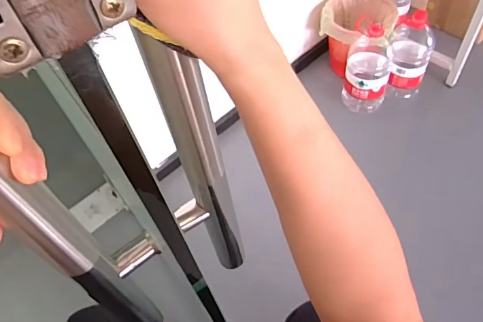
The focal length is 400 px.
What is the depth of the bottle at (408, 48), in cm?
155.8
